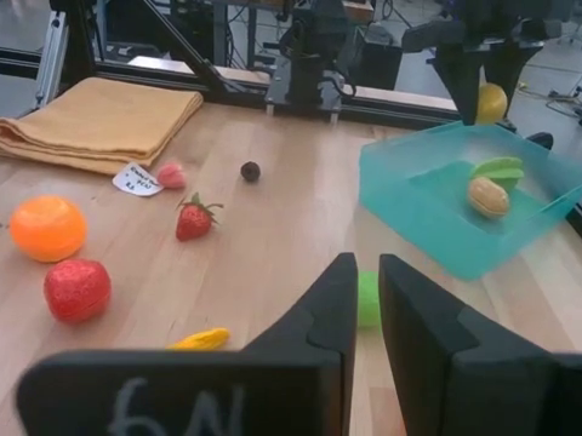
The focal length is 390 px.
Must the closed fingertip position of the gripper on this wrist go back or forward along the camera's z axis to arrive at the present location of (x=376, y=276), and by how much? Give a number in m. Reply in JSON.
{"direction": "forward", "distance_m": 0.217}

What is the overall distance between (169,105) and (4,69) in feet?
0.995

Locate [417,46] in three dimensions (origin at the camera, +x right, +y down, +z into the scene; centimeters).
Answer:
(12.1, -16.3, 36.2)

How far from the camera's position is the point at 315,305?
74 millimetres

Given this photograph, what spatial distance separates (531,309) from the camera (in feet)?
1.176

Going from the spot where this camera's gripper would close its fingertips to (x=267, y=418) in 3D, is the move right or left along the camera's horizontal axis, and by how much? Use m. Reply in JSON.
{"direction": "left", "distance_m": 0.023}

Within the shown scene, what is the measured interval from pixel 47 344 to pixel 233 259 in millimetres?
154

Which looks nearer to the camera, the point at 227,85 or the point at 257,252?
the point at 257,252

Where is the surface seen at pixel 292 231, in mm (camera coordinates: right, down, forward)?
(3, 15, 424)

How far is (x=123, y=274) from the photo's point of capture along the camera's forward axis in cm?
35.6

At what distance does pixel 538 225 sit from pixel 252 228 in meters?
0.314

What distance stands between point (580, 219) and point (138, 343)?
0.515 meters

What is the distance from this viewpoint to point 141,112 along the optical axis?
572mm

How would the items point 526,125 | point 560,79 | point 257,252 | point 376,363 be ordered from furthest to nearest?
point 560,79, point 526,125, point 257,252, point 376,363

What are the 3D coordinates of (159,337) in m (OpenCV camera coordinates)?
(-0.098, 0.090, 0.307)

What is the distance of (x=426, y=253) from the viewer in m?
0.410

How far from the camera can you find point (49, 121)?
52.3 cm

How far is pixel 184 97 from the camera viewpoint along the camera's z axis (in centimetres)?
62.1

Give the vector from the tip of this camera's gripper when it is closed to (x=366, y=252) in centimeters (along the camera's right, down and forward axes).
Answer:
(5.8, 1.9, 29.9)

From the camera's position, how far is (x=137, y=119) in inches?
21.73

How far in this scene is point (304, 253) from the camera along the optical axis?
15.64 inches

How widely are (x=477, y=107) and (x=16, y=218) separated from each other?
42.7 centimetres

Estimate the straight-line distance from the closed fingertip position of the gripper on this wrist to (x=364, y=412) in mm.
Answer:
200

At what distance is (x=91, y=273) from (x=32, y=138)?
0.260m

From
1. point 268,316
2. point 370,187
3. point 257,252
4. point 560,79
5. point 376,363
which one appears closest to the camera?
point 376,363

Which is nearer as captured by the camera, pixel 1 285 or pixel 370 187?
pixel 1 285

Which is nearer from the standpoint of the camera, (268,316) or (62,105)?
(268,316)
